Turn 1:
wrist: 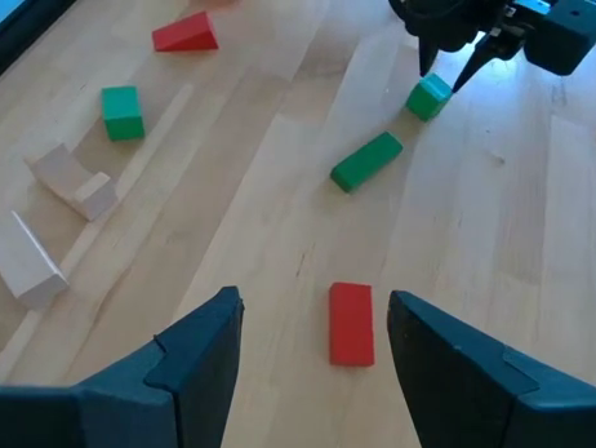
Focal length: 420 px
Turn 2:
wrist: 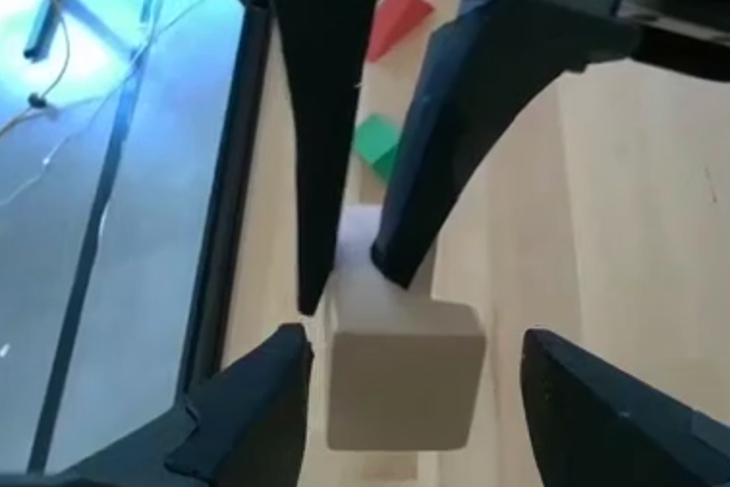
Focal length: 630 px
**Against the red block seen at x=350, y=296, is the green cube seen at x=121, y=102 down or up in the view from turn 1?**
Up

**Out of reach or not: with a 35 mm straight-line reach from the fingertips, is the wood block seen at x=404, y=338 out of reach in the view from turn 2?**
No

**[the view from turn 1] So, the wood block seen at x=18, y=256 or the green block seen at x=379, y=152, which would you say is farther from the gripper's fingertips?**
The green block

